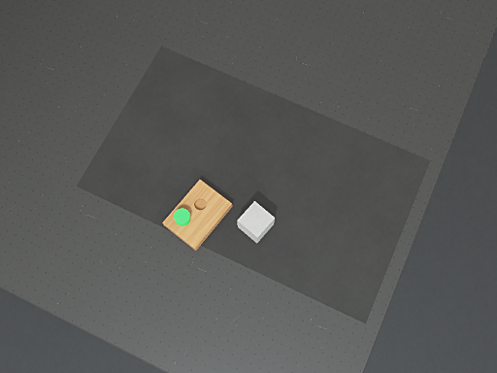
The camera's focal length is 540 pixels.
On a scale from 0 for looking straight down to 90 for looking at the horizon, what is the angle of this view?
18 deg
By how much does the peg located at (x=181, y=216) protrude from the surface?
1.3 centimeters
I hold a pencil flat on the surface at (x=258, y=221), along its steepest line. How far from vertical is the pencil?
90 deg
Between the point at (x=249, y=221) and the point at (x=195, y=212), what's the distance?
8.0 centimeters
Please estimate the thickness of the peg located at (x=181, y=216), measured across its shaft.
2.2 centimeters
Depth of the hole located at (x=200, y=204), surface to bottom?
0.7 centimeters
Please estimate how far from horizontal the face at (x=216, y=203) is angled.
0 deg
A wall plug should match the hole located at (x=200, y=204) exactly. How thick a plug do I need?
1.7 centimeters
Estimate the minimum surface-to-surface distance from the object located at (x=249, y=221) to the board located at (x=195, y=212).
2.4 centimeters
